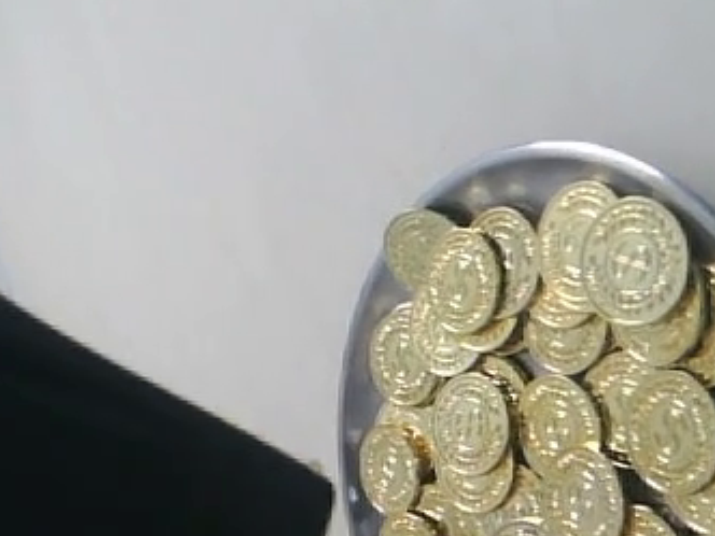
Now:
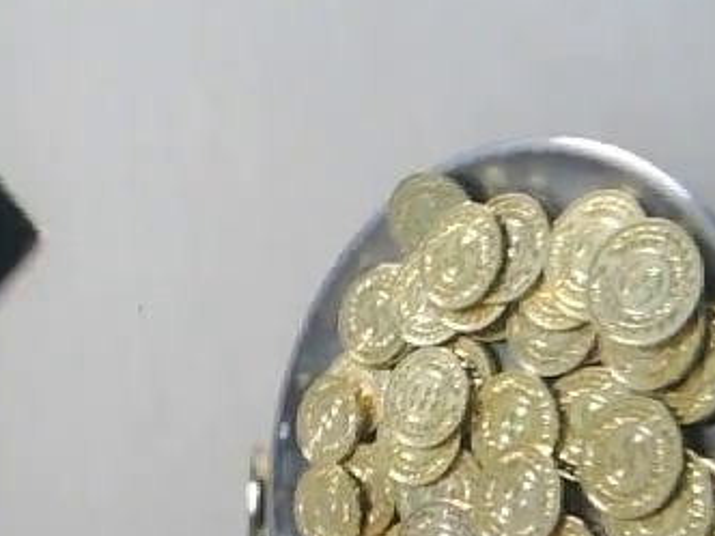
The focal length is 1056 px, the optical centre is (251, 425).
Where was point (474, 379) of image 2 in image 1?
[510, 394]
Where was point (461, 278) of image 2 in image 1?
[468, 302]
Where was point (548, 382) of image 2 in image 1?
[576, 379]
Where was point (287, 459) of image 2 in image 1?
[363, 518]
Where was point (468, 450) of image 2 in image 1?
[524, 465]
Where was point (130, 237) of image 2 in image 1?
[174, 344]
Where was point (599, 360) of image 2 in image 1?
[618, 345]
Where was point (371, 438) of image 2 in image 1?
[432, 476]
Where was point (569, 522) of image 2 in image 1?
[636, 511]
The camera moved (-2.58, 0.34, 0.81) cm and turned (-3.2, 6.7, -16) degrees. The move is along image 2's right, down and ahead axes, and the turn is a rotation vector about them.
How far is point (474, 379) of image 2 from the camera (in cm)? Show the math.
In image 1: (510, 394)
Lens distortion: small
Corrected for the turn = (510, 394) rotated by (3.2, -6.7, 16) degrees = (391, 391)
Disparity in x = 391 - 474 = -83 px
Pixels from centre = 391 - 251 = 140 px
Depth = (focal length * move right - pixels from centre * move ahead) / disparity = (1056 * (-2.58) - 140 * 0.81) / (-83) = (-2724.48 - 113.4) / (-83) = -2837.88 / (-83) = 34.2 cm
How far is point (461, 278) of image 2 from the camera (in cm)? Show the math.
In image 1: (468, 302)
Lens distortion: small
Corrected for the turn = (468, 302) rotated by (3.2, -6.7, 16) degrees = (377, 292)
Disparity in x = 377 - 461 = -84 px
Pixels from centre = 377 - 251 = 126 px
Depth = (focal length * move right - pixels from centre * move ahead) / disparity = (1056 * (-2.58) - 126 * 0.81) / (-84) = (-2724.48 - 102.06) / (-84) = -2826.54 / (-84) = 33.6 cm
